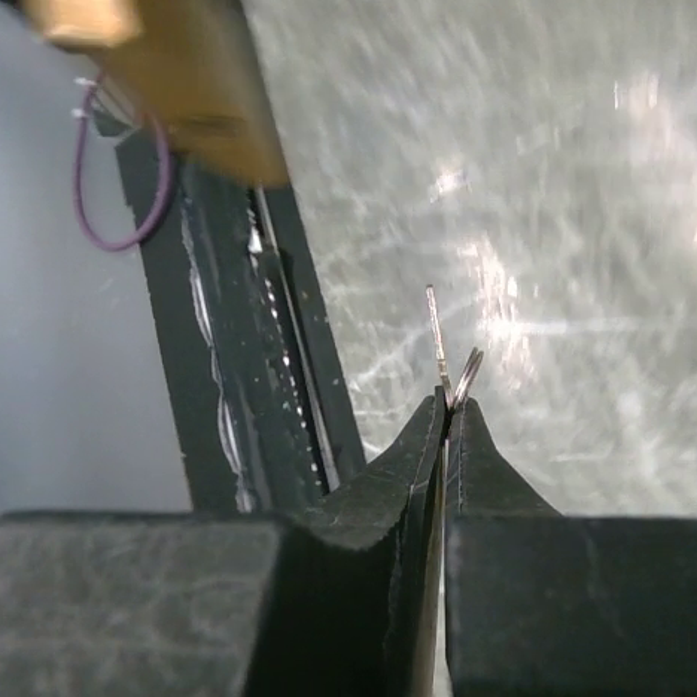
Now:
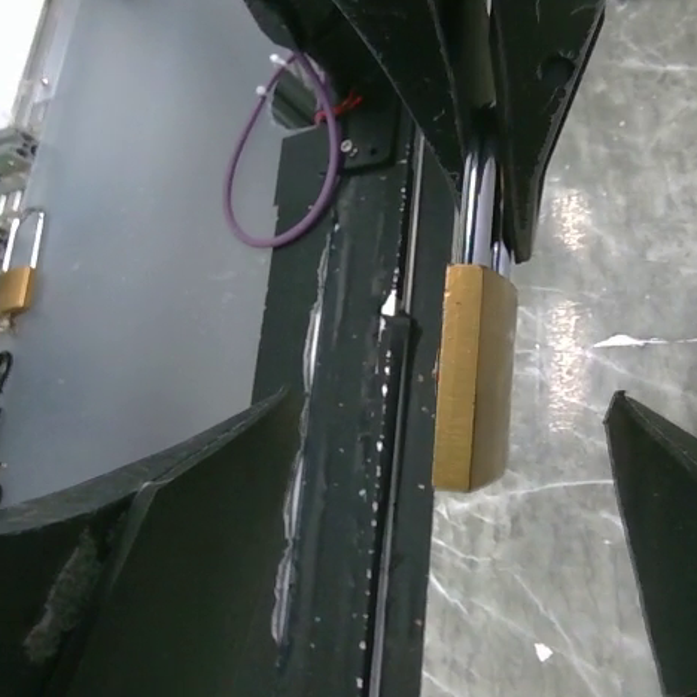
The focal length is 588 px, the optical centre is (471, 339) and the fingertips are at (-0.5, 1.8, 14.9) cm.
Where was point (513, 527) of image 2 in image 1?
[414, 371]
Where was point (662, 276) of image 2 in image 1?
[461, 121]
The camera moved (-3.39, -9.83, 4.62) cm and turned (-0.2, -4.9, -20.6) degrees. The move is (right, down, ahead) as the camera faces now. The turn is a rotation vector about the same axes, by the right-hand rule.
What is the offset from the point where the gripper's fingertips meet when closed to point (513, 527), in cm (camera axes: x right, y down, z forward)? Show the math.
Same point in image 1: (414, 371)
Lens distortion: small
With the camera's turn undone = (414, 371) rotated by (0.2, 4.9, 20.6) degrees = (456, 356)
Disparity in y = 356 − 527 = -171 px
Pixels from centre = 356 − 339 = 17 px
Depth = (focal length × move down − pixels from centre × move ahead) / disparity = (588 × (-9.83) − 17 × 4.62) / (-171) = (-5780.04 − 78.54) / (-171) = -5858.58 / (-171) = 34.3 cm
Right of the camera = (x − centre x) × depth / focal length = (513 − 471) × 34.3 / 588 = 2.4 cm
Down from the camera = (y − centre y) × depth / focal length = (527 − 339) × 34.3 / 588 = 11.0 cm
Offset = (right, down, depth) − fingertips = (2.4, 11.0, 34.3) − (-0.5, 1.8, 14.9) = (2.9, 9.2, 19.4) cm
Would closing now pinch that exact spot? no
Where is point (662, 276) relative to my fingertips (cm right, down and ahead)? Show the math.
Same point in image 1: (461, 121)
Lens distortion: small
With the camera's turn undone = (461, 121) rotated by (0.2, 4.9, 20.6) degrees = (589, 137)
Disparity in y = 137 − 276 = -139 px
Pixels from centre = 137 − 339 = -202 px
Depth = (focal length × move down − pixels from centre × move ahead) / disparity = (588 × (-9.83) − (-202) × 4.62) / (-139) = (-5780.04 − (-933.24)) / (-139) = -4846.8 / (-139) = 34.9 cm
Right of the camera = (x − centre x) × depth / focal length = (662 − 471) × 34.9 / 588 = 11.3 cm
Down from the camera = (y − centre y) × depth / focal length = (276 − 339) × 34.9 / 588 = -3.7 cm
Offset = (right, down, depth) − fingertips = (11.3, -3.7, 34.9) − (-0.5, 1.8, 14.9) = (11.8, -5.5, 20.0) cm
Would closing now pinch that exact spot? no
